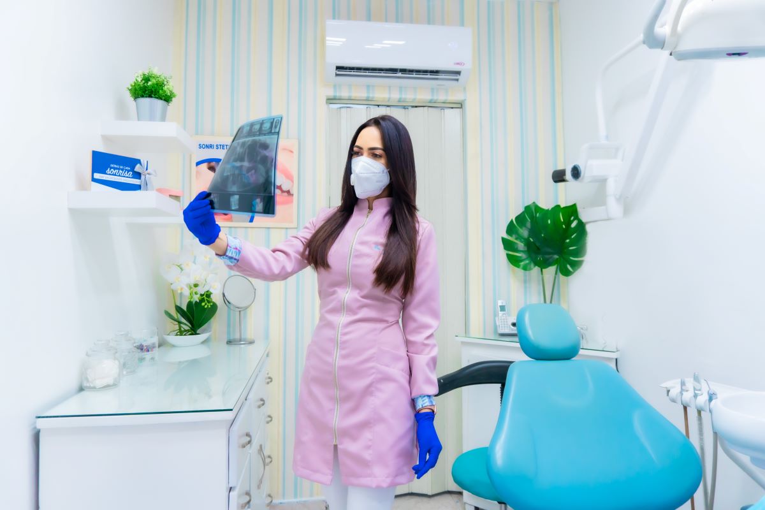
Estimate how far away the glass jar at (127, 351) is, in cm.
160.4
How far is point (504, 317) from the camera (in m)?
2.66
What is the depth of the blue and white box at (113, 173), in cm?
150.8
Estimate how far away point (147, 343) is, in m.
1.80
